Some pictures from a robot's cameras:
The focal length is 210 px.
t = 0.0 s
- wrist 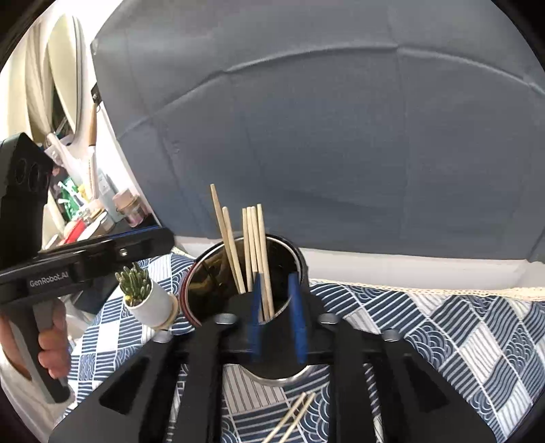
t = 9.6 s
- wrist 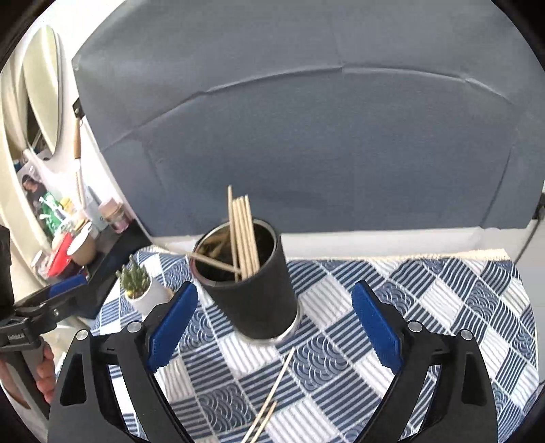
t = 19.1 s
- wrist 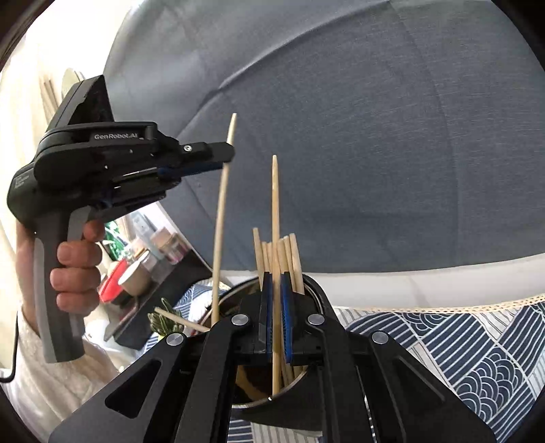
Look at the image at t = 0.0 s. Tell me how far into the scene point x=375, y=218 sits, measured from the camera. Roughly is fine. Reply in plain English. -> 283 mm, roughly.
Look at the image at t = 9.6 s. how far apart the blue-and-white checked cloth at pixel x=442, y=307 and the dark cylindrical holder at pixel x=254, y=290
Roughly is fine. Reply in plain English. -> About 312 mm apart.
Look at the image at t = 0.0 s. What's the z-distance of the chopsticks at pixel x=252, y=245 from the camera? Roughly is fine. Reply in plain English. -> Somewhere near 190 mm.
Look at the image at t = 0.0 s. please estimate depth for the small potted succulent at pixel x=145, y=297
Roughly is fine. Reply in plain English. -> That's 281 mm.
